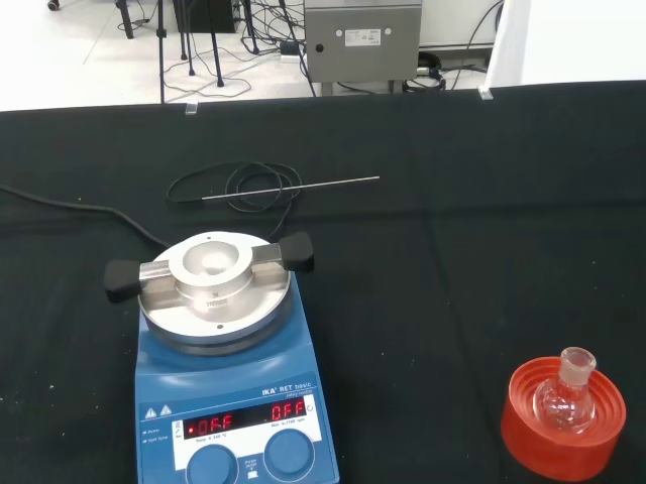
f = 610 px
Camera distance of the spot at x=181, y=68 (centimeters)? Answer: About 275.8 centimeters.
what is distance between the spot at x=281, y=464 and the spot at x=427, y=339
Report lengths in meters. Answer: About 0.219 meters.
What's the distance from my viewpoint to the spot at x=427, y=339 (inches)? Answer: About 25.4 inches.
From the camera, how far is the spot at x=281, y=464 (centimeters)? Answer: About 49.6 centimeters.
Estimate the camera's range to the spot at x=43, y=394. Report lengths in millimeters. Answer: About 603 millimeters.
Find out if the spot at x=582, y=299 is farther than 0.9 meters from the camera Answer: Nope.
